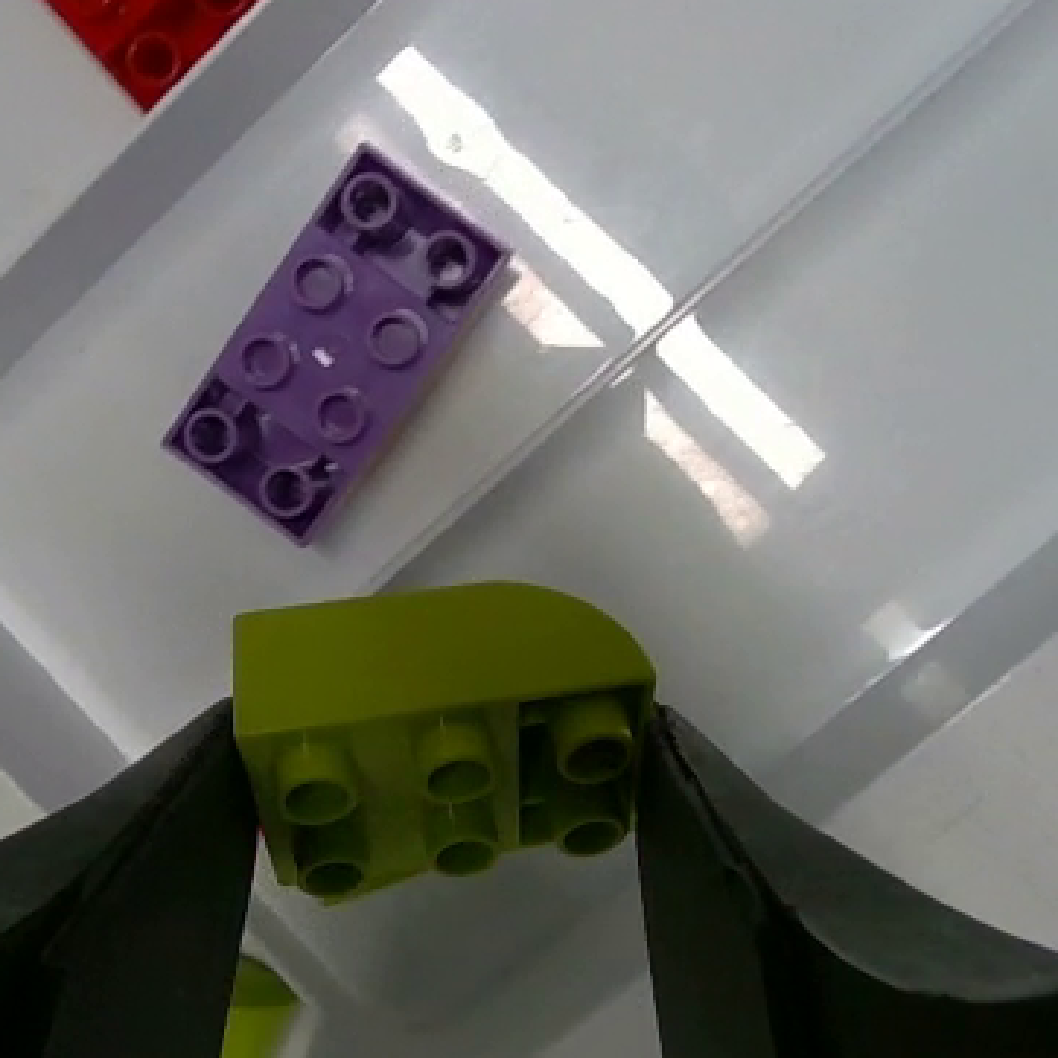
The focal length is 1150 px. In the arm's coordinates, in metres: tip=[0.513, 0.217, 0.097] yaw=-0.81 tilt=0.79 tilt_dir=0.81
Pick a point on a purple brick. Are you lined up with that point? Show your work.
Purple brick: at (339, 345)
Going straight down, the gripper lands at: (450, 730)
Offset right in the picture ~ -0.024 m
Offset up in the picture ~ 0.056 m
Picture right, in the arm's axes = (cos(yaw), sin(yaw)) = (cos(-0.81), sin(-0.81)) = (0.689, -0.724)
Picture up, in the arm's axes = (-sin(yaw), cos(yaw)) = (0.724, 0.689)
Move = offset right * picture right + offset up * picture up = -0.024 * (0.689, -0.724) + 0.056 * (0.724, 0.689) = (0.024, 0.056) m
Goal = tip + move = (0.513, 0.217) + (0.024, 0.056) = (0.537, 0.273) m
Distance to move = sqrt(0.024**2 + 0.056**2) = 0.061 m
Lined up (within 0.02 m)? 0.061 >= 0.02, so no
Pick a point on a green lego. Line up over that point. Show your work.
Green lego: at (450, 730)
Going straight down, the gripper lands at: (450, 730)
Offset right in the picture ~ 0.002 m
Offset up in the picture ~ 0.004 m
Picture right, in the arm's axes = (cos(yaw), sin(yaw)) = (cos(-0.81), sin(-0.81)) = (0.689, -0.724)
Picture up, in the arm's axes = (-sin(yaw), cos(yaw)) = (0.724, 0.689)
Move = offset right * picture right + offset up * picture up = 0.002 * (0.689, -0.724) + 0.004 * (0.724, 0.689) = (0.004, 0.001) m
Goal = tip + move = (0.513, 0.217) + (0.004, 0.001) = (0.517, 0.218) m
Distance to move = sqrt(0.004**2 + 0.001**2) = 0.004 m
Lined up to begin with (within 0.02 m)? 0.004 < 0.02, so yes
